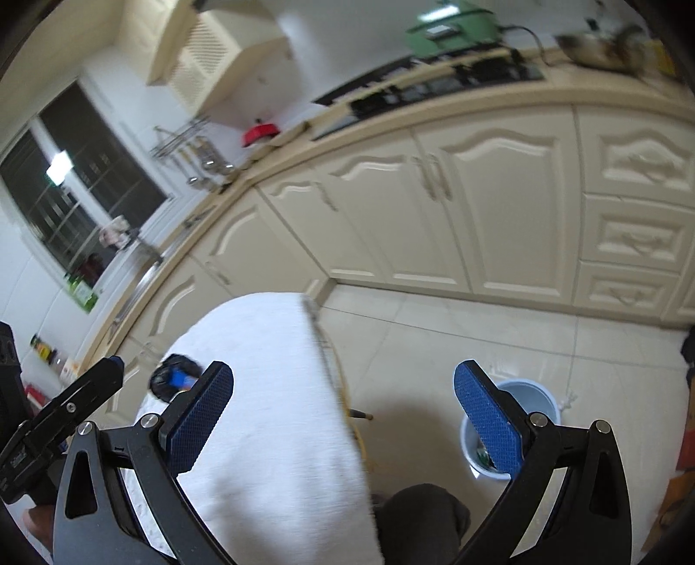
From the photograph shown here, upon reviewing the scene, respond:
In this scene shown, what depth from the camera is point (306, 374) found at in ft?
0.920

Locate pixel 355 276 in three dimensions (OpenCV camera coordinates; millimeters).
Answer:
(77, -43, 1358)

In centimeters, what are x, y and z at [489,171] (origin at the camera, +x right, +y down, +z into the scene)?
(36.7, -28.1, 54.2)

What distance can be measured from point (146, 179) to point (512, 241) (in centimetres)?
190.0

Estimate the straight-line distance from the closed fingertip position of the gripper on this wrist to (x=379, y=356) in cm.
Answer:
104.0

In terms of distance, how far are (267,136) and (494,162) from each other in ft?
4.669

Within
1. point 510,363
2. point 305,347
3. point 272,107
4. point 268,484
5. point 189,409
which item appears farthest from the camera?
point 272,107

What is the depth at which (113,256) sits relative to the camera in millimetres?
1152

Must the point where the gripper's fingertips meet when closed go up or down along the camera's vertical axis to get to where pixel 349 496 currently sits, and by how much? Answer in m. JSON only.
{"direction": "down", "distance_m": 0.141}

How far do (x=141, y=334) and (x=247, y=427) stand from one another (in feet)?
2.948

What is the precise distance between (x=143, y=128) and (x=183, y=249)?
3.372 feet

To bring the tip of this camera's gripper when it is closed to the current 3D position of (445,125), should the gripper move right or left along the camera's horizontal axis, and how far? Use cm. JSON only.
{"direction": "right", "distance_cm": 24.3}

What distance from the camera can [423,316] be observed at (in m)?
1.133

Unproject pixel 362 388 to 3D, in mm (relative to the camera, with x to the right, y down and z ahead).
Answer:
(89, 430, 1053)

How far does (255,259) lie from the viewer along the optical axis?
3.941 ft

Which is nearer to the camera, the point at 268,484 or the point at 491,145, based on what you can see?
the point at 268,484

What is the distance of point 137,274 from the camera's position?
1236mm

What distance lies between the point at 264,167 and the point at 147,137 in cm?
96.5

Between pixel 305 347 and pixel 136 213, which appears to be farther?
pixel 136 213

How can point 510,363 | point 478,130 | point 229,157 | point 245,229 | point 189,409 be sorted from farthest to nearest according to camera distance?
point 229,157 → point 245,229 → point 510,363 → point 478,130 → point 189,409

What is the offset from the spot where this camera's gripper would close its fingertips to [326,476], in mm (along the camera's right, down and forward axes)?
(-14, 130, 61)

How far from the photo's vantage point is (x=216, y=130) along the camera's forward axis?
4.690 ft

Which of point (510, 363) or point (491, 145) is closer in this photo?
point (491, 145)

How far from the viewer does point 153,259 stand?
1.221m

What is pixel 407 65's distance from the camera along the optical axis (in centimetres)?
63.4

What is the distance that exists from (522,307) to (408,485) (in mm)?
783

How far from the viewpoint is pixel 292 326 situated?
34.9 cm
